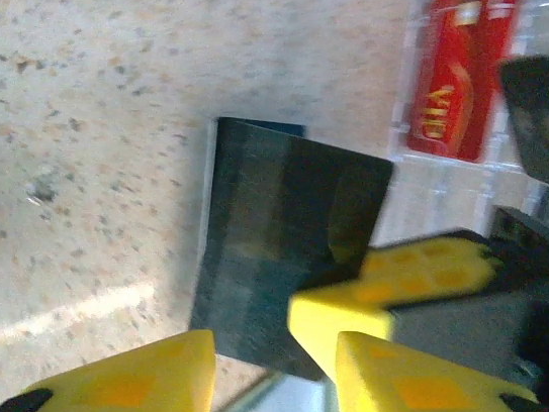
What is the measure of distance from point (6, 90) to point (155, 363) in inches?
3.03

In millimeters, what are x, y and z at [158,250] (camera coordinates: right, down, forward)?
(-42, 16, 141)

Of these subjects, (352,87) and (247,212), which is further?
(352,87)

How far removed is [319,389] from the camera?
242 mm

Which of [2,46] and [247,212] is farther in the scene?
[247,212]

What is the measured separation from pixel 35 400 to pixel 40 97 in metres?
0.076

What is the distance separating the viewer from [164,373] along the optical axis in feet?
0.225

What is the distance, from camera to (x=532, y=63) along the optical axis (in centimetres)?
11.0

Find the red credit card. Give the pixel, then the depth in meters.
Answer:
(461, 70), 0.211 meters

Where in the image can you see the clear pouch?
(421, 166)

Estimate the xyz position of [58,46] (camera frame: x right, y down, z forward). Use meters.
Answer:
(-0.057, -0.042, 0.102)

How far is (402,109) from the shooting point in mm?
237

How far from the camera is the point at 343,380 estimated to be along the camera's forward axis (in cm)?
8.6

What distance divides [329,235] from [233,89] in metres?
0.065

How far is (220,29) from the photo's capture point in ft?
0.446

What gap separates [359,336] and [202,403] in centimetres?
3.6

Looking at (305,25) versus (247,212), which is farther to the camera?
(305,25)

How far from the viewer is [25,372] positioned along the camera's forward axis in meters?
0.117

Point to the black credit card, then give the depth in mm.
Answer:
[279,236], 131 mm

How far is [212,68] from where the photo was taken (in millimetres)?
138
